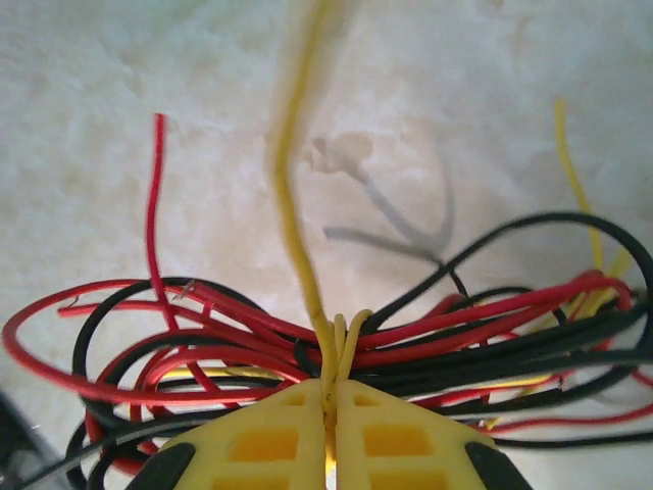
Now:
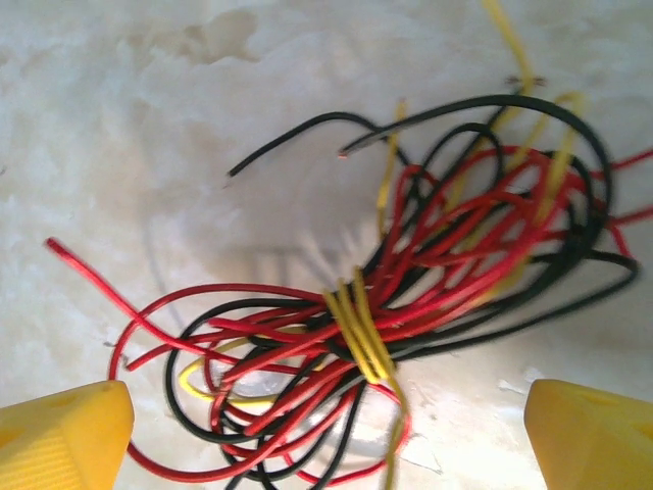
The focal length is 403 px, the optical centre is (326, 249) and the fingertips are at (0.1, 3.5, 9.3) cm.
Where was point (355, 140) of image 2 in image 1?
[431, 276]
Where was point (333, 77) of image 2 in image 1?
[431, 215]
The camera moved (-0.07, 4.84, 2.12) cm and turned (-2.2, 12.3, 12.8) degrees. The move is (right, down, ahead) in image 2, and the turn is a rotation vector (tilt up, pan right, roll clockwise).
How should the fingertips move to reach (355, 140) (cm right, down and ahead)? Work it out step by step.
Match in image 1: (431, 276)
Lens distortion: small
With the camera's turn undone = (431, 276) rotated by (2.2, -12.3, -12.8) degrees = (344, 246)
Shift in y = 246 - 140 = 106 px
Pixels from centre = 246 - 249 = -3 px
Depth = (focal length × move down - pixels from centre × move ahead) / shift = (403 × 4.84 - (-3) × 2.12) / 106 = (1950.52 - (-6.36)) / 106 = 1956.88 / 106 = 18.5 cm
Right of the camera = (x - centre x) × depth / focal length = (355 - 326) × 18.5 / 403 = 1.3 cm
Down from the camera = (y - centre y) × depth / focal length = (140 - 249) × 18.5 / 403 = -5.0 cm
Offset = (right, down, depth) - fingertips = (1.3, -5.0, 18.5) - (0.1, 3.5, 9.3) = (1.2, -8.5, 9.2) cm
Between the fingers? no
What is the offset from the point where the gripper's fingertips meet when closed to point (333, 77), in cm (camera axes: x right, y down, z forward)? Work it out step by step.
Match in image 1: (431, 215)
Lens distortion: small
With the camera's turn undone = (431, 215) rotated by (2.2, -12.3, -12.8) degrees = (332, 188)
Shift in y = 188 - 77 = 111 px
Pixels from centre = 188 - 249 = -61 px
Depth = (focal length × move down - pixels from centre × move ahead) / shift = (403 × 4.84 - (-61) × 2.12) / 111 = (1950.52 - (-129.32)) / 111 = 2079.84 / 111 = 18.7 cm
Right of the camera = (x - centre x) × depth / focal length = (333 - 326) × 18.7 / 403 = 0.3 cm
Down from the camera = (y - centre y) × depth / focal length = (77 - 249) × 18.7 / 403 = -8.0 cm
Offset = (right, down, depth) - fingertips = (0.3, -8.0, 18.7) - (0.1, 3.5, 9.3) = (0.2, -11.5, 9.4) cm
Between the fingers? no
